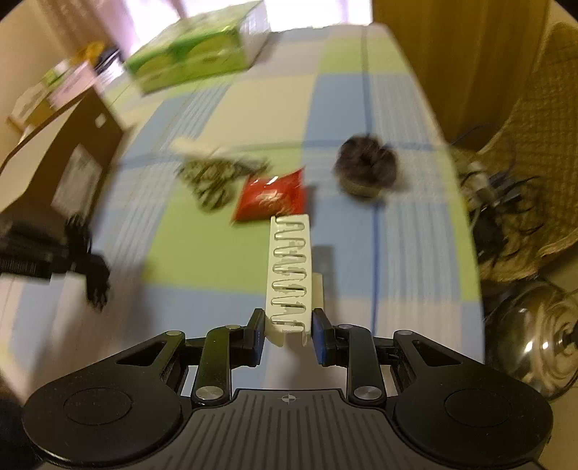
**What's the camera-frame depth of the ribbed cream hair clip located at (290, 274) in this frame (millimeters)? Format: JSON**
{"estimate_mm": 148}

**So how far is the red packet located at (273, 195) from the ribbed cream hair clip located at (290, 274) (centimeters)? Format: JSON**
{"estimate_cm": 11.1}

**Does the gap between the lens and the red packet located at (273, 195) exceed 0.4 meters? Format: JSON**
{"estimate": false}

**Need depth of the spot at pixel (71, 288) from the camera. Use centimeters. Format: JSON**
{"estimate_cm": 26.8}

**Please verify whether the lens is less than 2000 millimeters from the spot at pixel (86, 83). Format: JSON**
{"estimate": true}

